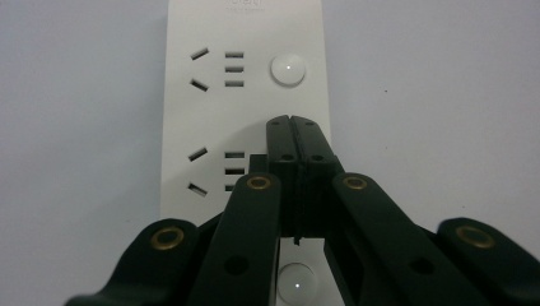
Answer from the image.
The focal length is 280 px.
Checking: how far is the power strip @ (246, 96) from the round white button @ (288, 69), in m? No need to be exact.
Approximately 0.02 m.
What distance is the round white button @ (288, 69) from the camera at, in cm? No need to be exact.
Roughly 11 cm from the viewpoint.
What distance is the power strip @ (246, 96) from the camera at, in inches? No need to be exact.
Depth: 4 in.
